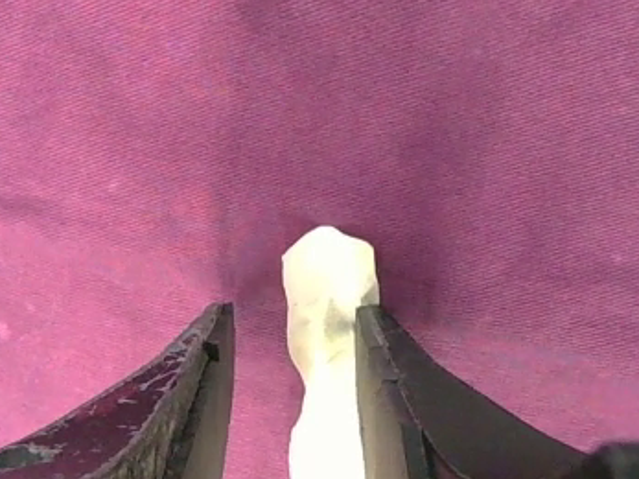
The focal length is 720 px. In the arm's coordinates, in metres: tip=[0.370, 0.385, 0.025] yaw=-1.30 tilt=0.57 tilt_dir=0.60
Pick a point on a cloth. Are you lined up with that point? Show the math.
Cloth: at (43, 15)
Spot straight below the gripper: (296, 321)
Error right in the image ≈ -0.050 m
Error up in the image ≈ 0.060 m
Image right, in the arm's axes = (cos(yaw), sin(yaw)) = (cos(-1.30), sin(-1.30)) = (0.267, -0.964)
Image up, in the arm's axes = (-sin(yaw), cos(yaw)) = (0.964, 0.267)
Move = error right · image right + error up · image up = -0.050 · (0.267, -0.964) + 0.060 · (0.964, 0.267) = (0.044, 0.064) m
New position = tip + move = (0.370, 0.385) + (0.044, 0.064) = (0.414, 0.449) m
Length of the move = √(0.044² + 0.064²) = 0.078 m
Lined up (within 0.02 m)? 0.078 ≥ 0.02, so no
